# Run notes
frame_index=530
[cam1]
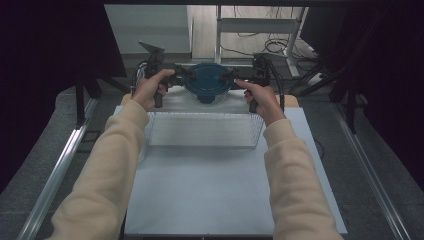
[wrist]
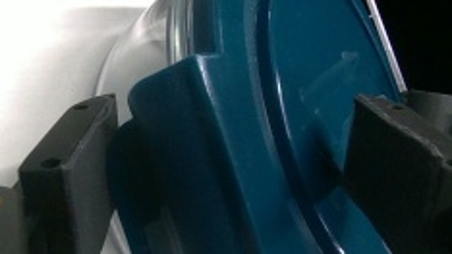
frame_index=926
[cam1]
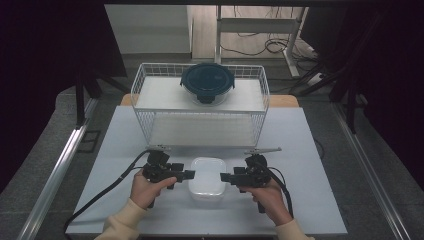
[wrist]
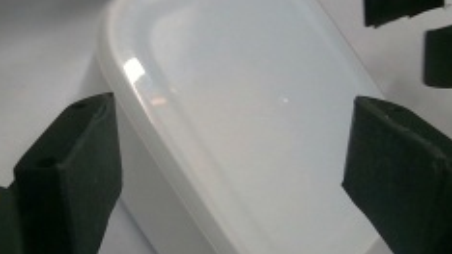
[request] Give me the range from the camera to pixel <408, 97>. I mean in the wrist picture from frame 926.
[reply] 32.8 cm.
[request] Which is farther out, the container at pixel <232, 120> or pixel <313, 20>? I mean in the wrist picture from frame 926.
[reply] Pixel <313, 20>.
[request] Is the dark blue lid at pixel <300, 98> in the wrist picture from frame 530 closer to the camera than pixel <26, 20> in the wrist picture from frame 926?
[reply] Yep.
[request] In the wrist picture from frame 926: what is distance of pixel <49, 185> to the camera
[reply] 7.0 cm.
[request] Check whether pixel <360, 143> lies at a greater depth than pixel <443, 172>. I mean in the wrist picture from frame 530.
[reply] Yep.
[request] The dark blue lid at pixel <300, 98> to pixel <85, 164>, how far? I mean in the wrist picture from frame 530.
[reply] 5.9 cm.
